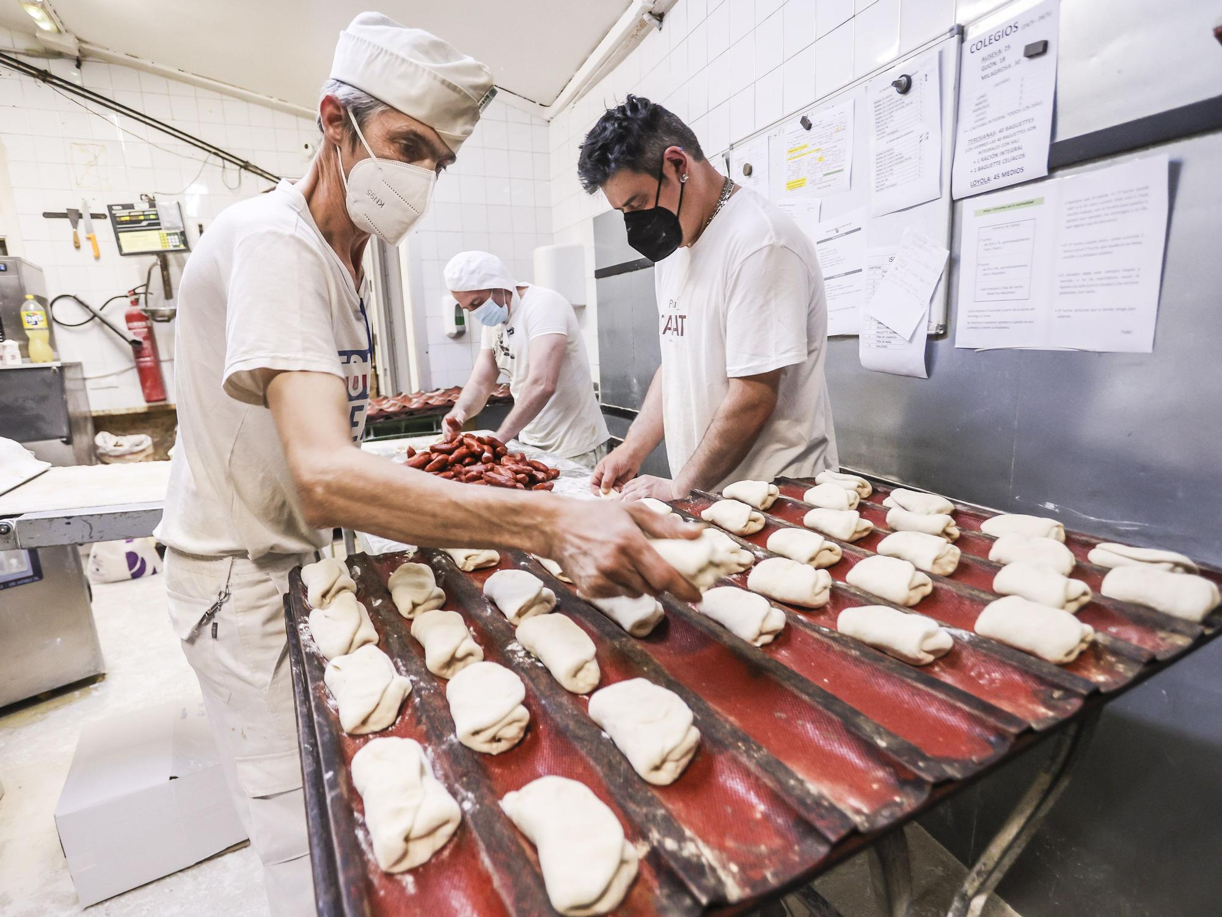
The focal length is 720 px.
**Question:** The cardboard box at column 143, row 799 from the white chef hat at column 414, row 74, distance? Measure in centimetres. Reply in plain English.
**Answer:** Looks like 155 cm.

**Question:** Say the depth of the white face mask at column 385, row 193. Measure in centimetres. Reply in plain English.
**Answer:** Maybe 105 cm.

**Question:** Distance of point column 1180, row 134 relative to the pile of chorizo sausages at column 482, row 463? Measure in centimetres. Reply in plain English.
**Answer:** Somewhere around 156 cm.

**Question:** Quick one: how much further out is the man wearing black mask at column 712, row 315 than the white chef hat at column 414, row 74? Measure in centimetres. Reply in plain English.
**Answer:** 51 cm farther.

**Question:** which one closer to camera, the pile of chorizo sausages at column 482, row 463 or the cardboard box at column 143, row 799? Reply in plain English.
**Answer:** the cardboard box

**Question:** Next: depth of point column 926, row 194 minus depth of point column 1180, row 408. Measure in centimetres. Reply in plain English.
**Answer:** Something like 39 cm.

